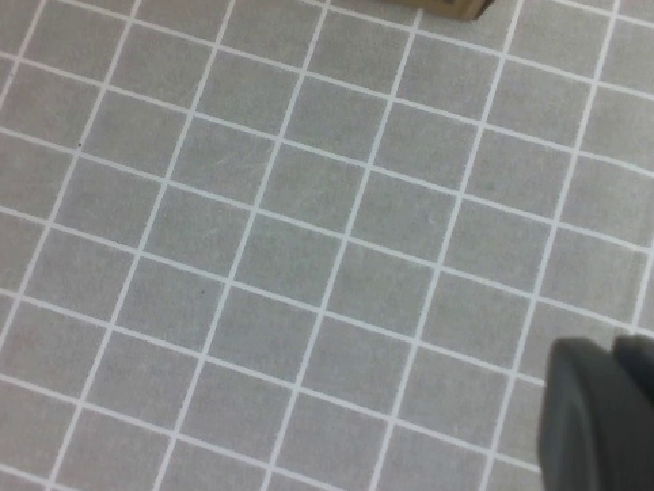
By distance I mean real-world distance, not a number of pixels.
distance from pixel (506, 109) to pixel (516, 175) is roughly 0.036 metres
The depth of pixel (121, 350) is 0.396 metres.
Seen from the camera, pixel (627, 95) lies at a depth of 0.431 metres.
In the real scene, pixel (326, 431) and pixel (121, 350) are separated by 0.107 metres, point to point.
From where the picture was taken, pixel (129, 445) is about 0.386 metres away.
Along the camera's viewing axis, pixel (506, 109) is 0.428 metres out.
